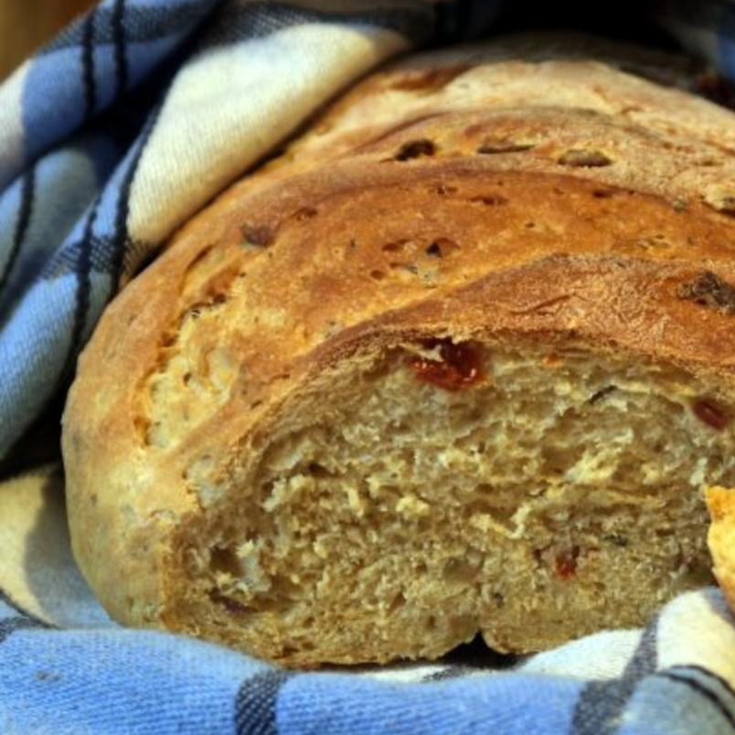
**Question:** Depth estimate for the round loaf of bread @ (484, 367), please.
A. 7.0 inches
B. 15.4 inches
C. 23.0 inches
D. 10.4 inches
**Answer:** B

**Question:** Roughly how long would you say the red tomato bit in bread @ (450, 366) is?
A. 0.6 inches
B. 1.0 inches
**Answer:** A

